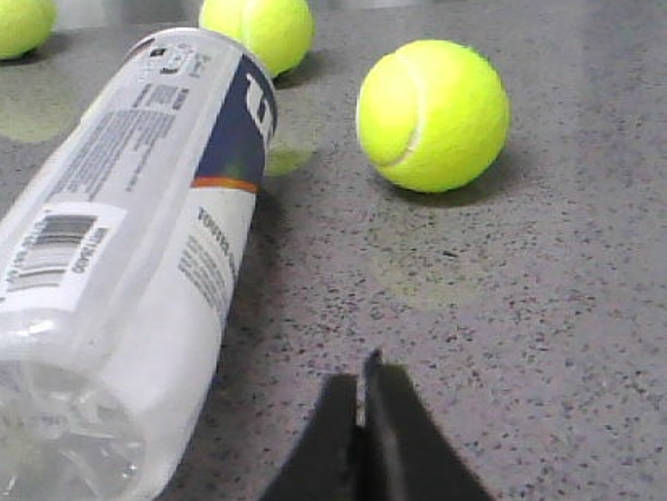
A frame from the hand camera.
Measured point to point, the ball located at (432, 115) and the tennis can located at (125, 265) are 0.158 m apart.
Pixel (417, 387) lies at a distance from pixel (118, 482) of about 0.094 m.
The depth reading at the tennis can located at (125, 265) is 0.207 m.
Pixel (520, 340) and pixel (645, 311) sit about 0.046 m from each other.
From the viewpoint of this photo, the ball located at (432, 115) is 0.320 m away.
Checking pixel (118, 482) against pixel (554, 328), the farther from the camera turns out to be pixel (554, 328).
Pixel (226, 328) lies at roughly 0.287 m from the camera.
